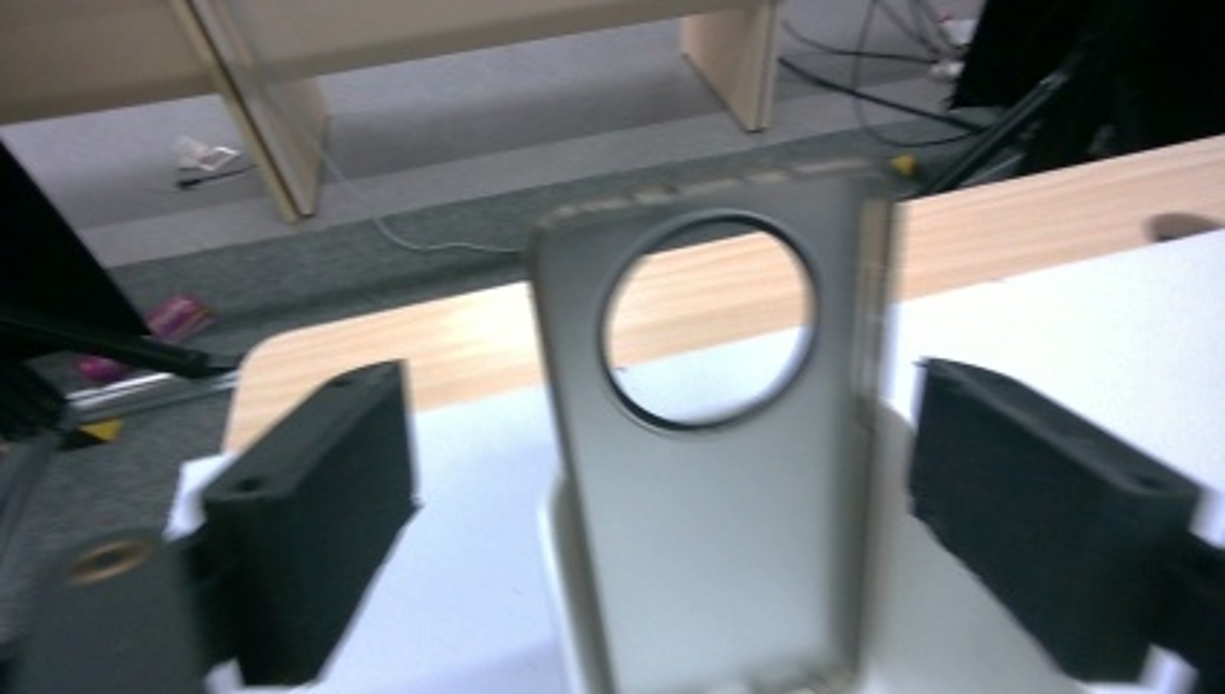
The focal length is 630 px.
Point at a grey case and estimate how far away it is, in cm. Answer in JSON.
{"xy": [720, 504], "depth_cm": 14.7}
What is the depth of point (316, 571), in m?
0.068
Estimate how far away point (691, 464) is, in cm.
14.3
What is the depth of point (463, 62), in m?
2.111
